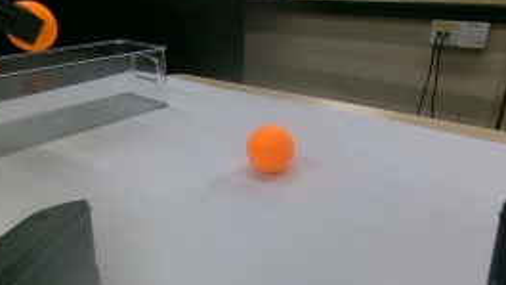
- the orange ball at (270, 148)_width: 37 mm
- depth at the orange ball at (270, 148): 331 mm
